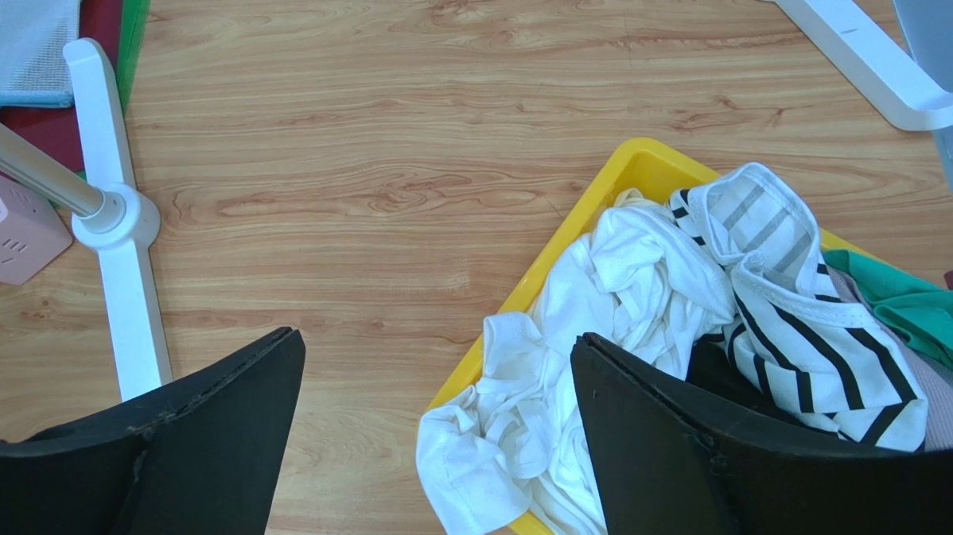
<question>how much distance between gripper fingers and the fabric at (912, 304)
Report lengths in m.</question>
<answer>0.284 m</answer>
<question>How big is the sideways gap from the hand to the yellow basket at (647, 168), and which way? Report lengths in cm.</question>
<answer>right: 13.8 cm</answer>
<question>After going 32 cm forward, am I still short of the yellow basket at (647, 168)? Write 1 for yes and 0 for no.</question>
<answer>0</answer>
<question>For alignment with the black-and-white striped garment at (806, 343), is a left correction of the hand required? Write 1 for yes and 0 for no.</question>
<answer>0</answer>
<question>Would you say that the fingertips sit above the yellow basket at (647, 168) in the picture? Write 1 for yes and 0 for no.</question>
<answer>0</answer>
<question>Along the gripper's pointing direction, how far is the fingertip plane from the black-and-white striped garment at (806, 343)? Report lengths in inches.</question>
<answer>2.1 in</answer>
